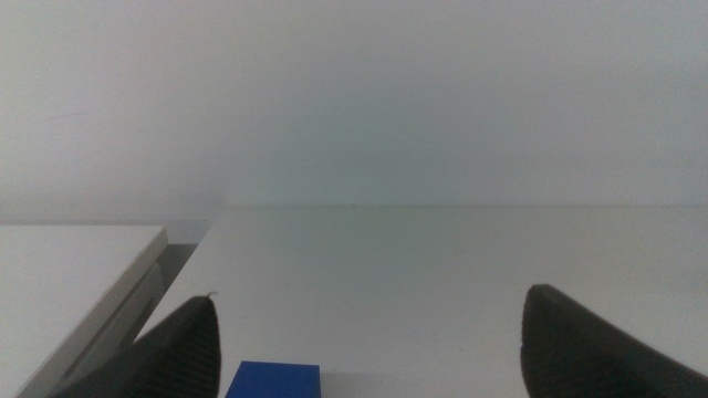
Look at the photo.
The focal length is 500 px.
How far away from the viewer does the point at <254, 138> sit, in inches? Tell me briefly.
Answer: The distance between the lens and the point at <254, 138> is 24.7 inches.
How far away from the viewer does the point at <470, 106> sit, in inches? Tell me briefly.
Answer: The distance between the lens and the point at <470, 106> is 23.5 inches.
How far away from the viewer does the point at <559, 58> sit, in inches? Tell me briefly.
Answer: The distance between the lens and the point at <559, 58> is 22.4 inches.
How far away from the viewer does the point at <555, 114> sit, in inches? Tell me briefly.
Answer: The distance between the lens and the point at <555, 114> is 23.5 inches.
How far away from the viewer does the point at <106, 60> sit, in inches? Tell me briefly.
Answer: The distance between the lens and the point at <106, 60> is 23.4 inches.
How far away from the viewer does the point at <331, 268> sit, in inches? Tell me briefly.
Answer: The distance between the lens and the point at <331, 268> is 20.7 inches.
